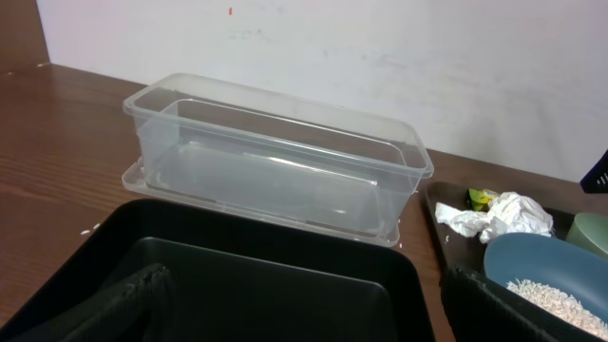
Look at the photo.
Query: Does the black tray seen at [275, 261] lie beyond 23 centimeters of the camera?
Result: Yes.
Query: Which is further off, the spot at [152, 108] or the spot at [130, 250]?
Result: The spot at [152, 108] is farther.
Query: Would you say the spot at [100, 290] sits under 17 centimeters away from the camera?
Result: No.
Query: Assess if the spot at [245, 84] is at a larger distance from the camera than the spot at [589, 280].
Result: Yes.
